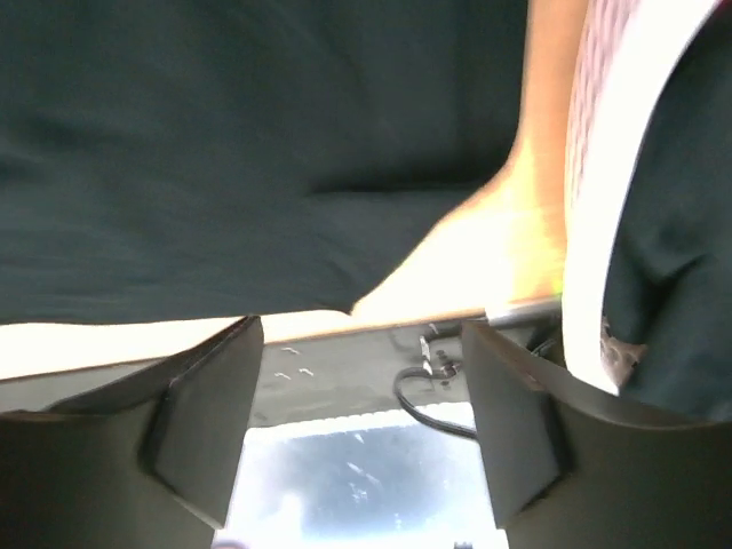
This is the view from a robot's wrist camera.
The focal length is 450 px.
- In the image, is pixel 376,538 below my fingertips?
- yes
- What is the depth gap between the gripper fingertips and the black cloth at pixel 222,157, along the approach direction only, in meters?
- approximately 0.091 m
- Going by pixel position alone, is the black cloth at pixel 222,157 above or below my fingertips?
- above
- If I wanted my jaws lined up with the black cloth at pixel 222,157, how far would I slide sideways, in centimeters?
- left: 6.5 cm
